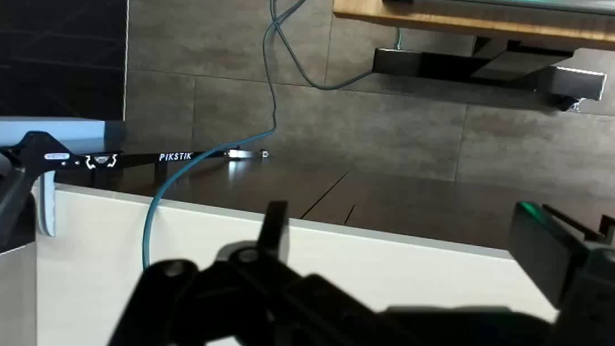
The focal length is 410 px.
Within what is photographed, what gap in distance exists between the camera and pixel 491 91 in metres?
1.298

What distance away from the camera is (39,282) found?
0.644 metres

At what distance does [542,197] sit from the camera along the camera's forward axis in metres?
1.195

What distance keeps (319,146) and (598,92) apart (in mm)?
845

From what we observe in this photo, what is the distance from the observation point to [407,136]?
138.0 centimetres

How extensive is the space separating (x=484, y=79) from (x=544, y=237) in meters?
1.216

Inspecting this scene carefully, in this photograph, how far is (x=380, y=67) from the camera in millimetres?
1266

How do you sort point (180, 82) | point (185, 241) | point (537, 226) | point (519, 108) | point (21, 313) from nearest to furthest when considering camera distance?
point (537, 226)
point (185, 241)
point (21, 313)
point (519, 108)
point (180, 82)

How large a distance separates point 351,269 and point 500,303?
0.603 ft

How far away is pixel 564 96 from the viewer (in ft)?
4.038

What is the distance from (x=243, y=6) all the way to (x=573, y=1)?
4.059 feet

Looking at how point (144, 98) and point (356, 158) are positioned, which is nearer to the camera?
point (356, 158)

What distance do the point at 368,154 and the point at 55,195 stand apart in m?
0.995

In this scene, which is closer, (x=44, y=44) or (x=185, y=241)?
(x=185, y=241)

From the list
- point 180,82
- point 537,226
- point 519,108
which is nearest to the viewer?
point 537,226

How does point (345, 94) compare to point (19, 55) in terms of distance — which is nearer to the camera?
point (345, 94)

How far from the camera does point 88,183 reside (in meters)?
0.640

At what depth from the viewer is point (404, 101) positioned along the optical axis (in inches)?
54.01

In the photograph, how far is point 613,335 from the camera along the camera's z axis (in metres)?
0.078

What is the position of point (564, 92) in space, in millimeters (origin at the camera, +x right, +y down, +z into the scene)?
(722, -226, 1138)

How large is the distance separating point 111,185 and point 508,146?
3.782ft

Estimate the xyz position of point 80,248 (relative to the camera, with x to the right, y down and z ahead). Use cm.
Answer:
(-33.6, 11.2, 62.0)

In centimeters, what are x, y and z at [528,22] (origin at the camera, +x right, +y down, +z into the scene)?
(25.5, -17.4, 47.0)
